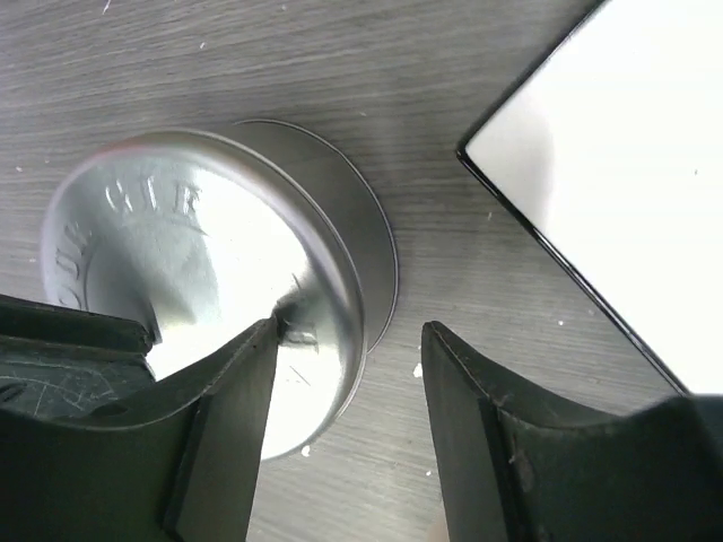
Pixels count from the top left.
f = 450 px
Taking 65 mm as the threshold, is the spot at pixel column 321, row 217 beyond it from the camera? Yes.
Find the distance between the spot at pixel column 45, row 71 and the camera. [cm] 25.9
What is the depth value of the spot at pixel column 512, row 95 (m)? 0.136
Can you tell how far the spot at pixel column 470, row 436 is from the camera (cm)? 8.3
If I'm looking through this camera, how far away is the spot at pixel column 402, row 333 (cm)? 21.0
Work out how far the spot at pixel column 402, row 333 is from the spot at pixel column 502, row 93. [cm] 11.1
